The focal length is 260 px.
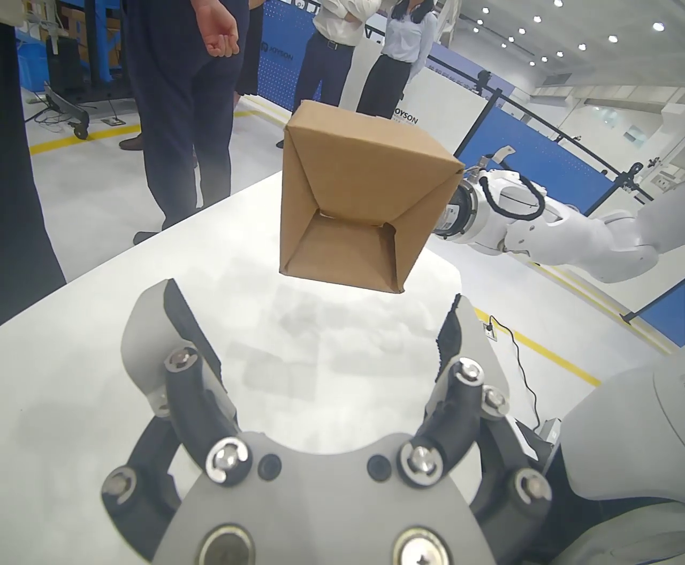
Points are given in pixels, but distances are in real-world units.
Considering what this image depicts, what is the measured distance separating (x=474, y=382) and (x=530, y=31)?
6.757 metres

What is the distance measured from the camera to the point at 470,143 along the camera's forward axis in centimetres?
240.8

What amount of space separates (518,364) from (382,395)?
165.7 centimetres

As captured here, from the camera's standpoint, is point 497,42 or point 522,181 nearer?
point 522,181

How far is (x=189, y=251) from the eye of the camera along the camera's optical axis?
0.399m

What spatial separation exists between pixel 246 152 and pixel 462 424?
2480 millimetres

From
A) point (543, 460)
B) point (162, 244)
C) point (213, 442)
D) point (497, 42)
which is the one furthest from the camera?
point (497, 42)

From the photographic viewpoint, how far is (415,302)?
0.552 meters

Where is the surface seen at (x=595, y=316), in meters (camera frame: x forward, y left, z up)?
(2.440, -2.734, -0.300)

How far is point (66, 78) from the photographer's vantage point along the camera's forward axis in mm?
1436

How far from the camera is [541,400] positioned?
1.412 m

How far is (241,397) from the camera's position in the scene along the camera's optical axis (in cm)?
28.8

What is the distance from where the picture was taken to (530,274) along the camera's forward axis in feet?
8.349

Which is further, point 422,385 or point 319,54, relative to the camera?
point 319,54

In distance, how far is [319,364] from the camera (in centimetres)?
36.1

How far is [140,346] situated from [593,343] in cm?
312.7

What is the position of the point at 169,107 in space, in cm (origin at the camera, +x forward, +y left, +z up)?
(71.7, 46.2, 52.6)

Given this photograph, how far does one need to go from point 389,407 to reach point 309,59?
2210 millimetres

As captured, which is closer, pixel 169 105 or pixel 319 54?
pixel 169 105

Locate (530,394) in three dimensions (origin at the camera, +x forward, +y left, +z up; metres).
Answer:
(1.412, -1.169, -0.615)

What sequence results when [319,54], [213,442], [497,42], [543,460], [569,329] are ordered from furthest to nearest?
[497,42] → [569,329] → [319,54] → [543,460] → [213,442]

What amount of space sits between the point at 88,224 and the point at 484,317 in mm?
2315

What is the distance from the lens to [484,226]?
0.291m
